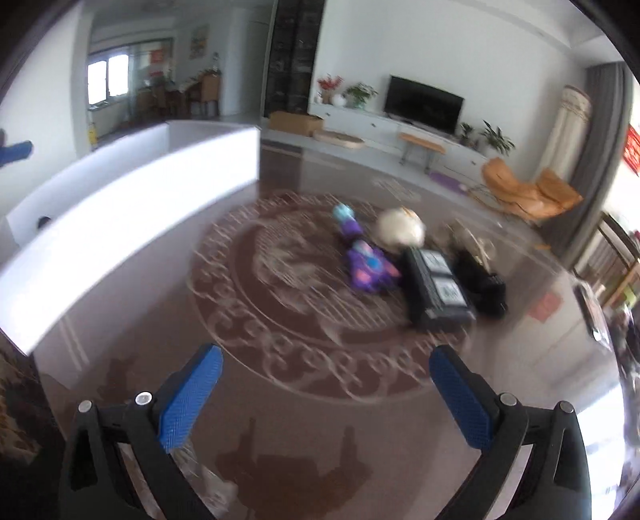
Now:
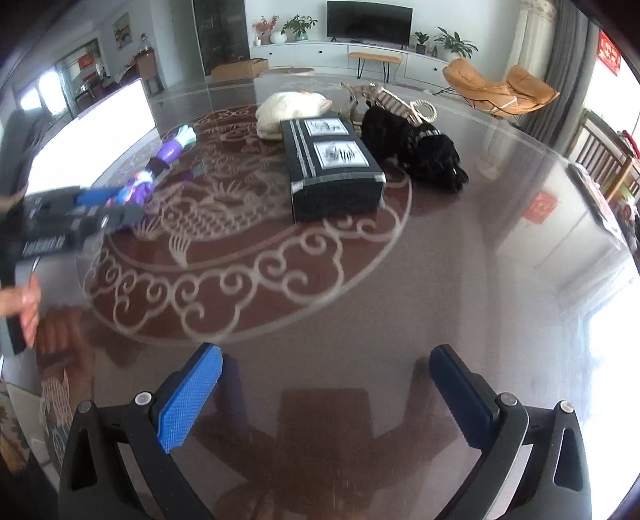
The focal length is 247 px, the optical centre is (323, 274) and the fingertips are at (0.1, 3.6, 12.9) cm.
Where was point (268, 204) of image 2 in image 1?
[395, 312]
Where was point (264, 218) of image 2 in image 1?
[395, 323]
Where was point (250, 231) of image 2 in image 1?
[387, 331]
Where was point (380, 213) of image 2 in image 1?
[459, 331]
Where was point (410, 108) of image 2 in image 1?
[479, 247]
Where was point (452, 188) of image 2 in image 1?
[499, 315]
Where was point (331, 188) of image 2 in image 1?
[446, 318]
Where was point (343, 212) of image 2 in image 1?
[438, 327]
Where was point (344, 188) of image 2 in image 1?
[451, 318]
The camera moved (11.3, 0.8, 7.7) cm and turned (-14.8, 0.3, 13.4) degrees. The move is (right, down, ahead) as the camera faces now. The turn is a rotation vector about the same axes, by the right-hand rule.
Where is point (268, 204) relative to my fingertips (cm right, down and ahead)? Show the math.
Same point in image 1: (395, 312)
Lens distortion: small
Without the rotation = (395, 312) rotated by (14.8, -0.3, -13.4) degrees = (393, 231)
Parallax in x = 393 − 268 = 125 px
Pixels from centre = 393 − 323 = 70 px
Depth = (focal length × move right − pixels from centre × move ahead) ÷ parallax = (247 × 11.3 − 70 × 7.7) ÷ 125 = (2791.1 − 539) ÷ 125 = 2252.1 ÷ 125 = 18.0 cm
Right of the camera ≈ -4.2 cm
Down from the camera ≈ -5.4 cm
Offset = (right, down, depth) − fingertips = (-4.2, -5.4, 18.0) − (0.1, 3.6, 12.9) = (-4.3, -9.0, 5.1) cm
If I closed now, would that point be between the fingertips? no
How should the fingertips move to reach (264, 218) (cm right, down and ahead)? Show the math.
Same point in image 1: (395, 323)
Lens distortion: small
Without the rotation = (395, 323) rotated by (14.8, -0.3, -13.4) degrees = (395, 241)
Parallax in x = 395 − 264 = 131 px
Pixels from centre = 395 − 323 = 72 px
Depth = (focal length × move right − pixels from centre × move ahead) ÷ parallax = (247 × 11.3 − 72 × 7.7) ÷ 131 = (2791.1 − 554.4) ÷ 131 = 2236.7 ÷ 131 = 17.1 cm
Right of the camera ≈ -4.3 cm
Down from the camera ≈ -4.1 cm
Offset = (right, down, depth) − fingertips = (-4.3, -4.1, 17.1) − (0.1, 3.6, 12.9) = (-4.4, -7.7, 4.2) cm
If I closed now, would that point be between the fingertips? no
